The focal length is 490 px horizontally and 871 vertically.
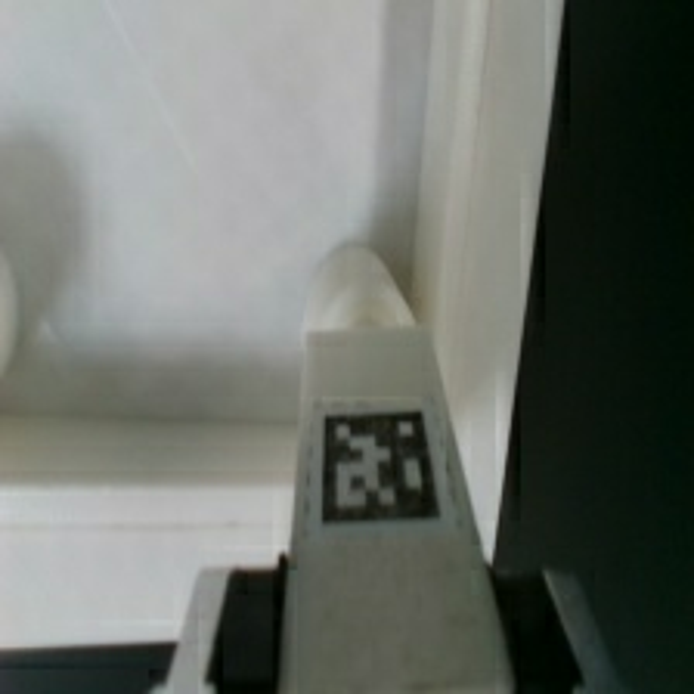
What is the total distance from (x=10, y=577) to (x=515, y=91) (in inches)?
5.84

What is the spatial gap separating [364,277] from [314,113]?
34 millimetres

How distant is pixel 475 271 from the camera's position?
0.138m

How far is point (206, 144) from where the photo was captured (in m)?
0.143

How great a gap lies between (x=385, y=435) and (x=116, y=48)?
10.4 centimetres

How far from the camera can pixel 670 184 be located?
0.175 m

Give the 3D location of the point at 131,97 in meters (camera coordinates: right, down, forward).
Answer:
(-0.062, -0.038, 0.138)

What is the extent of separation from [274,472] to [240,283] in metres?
0.036

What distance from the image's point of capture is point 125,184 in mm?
141

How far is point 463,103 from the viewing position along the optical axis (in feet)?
0.423

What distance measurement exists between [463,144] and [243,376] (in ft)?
0.252

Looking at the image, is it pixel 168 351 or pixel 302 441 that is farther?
pixel 168 351

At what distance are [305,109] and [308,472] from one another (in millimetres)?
87

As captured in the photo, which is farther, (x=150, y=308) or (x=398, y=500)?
(x=150, y=308)

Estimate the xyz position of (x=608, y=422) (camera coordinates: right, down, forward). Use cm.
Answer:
(9.8, 1.8, 18.8)

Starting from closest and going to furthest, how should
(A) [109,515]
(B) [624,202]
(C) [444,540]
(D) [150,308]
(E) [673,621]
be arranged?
(C) [444,540] → (A) [109,515] → (D) [150,308] → (B) [624,202] → (E) [673,621]

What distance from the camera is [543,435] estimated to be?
7.24 inches

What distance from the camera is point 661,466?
0.197 m

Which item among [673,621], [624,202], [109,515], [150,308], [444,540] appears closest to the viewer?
[444,540]

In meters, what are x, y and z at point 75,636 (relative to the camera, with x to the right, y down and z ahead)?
(-0.072, 0.044, 0.129)

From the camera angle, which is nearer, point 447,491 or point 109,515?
point 447,491

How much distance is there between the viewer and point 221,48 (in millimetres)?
140

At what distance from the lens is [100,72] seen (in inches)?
5.32
